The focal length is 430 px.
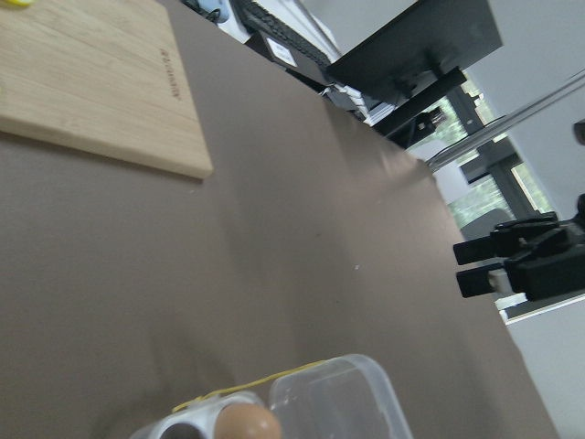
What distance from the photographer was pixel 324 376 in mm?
213
